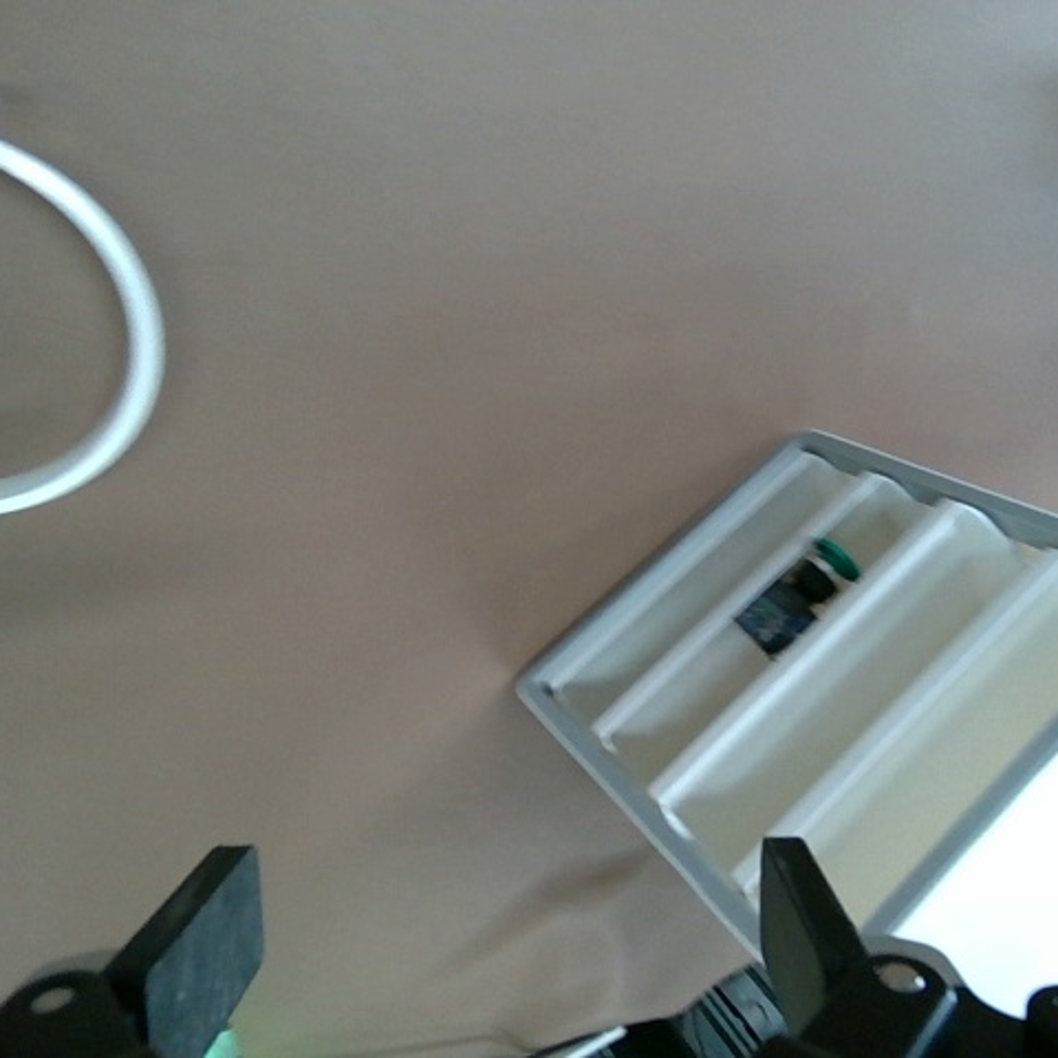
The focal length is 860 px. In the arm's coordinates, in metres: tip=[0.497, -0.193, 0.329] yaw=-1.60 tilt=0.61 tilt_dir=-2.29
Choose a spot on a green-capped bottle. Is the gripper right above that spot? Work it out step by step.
Green-capped bottle: pixel (801, 598)
Going straight down, the gripper lands at: (228, 408)
Offset right in the picture ≈ 0.290 m
Offset up in the picture ≈ -0.139 m
Picture right, in the arm's axes = (cos(yaw), sin(yaw)) = (cos(-1.60), sin(-1.60)) = (-0.029, -1.000)
Picture up, in the arm's axes = (-sin(yaw), cos(yaw)) = (1.000, -0.029)
Move = offset right * picture right + offset up * picture up = 0.290 * (-0.029, -1.000) + (-0.139) * (1.000, -0.029) = (-0.147, -0.286) m
Goal = tip + move = (0.497, -0.193) + (-0.147, -0.286) = (0.350, -0.479) m
Distance to move = sqrt((-0.147)^2 + (-0.286)^2) = 0.322 m
Lined up (within 0.02 m)? 0.322 >= 0.02, so no
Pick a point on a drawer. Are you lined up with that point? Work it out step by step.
Drawer: pixel (739, 640)
Going straight down, the gripper lands at: (228, 408)
Offset right in the picture ≈ 0.257 m
Offset up in the picture ≈ -0.166 m
Picture right, in the arm's axes = (cos(yaw), sin(yaw)) = (cos(-1.60), sin(-1.60)) = (-0.029, -1.000)
Picture up, in the arm's axes = (-sin(yaw), cos(yaw)) = (1.000, -0.029)
Move = offset right * picture right + offset up * picture up = 0.257 * (-0.029, -1.000) + (-0.166) * (1.000, -0.029) = (-0.173, -0.252) m
Goal = tip + move = (0.497, -0.193) + (-0.173, -0.252) = (0.324, -0.445) m
Distance to move = sqrt((-0.173)^2 + (-0.252)^2) = 0.306 m
Lined up (within 0.02 m)? 0.306 >= 0.02, so no
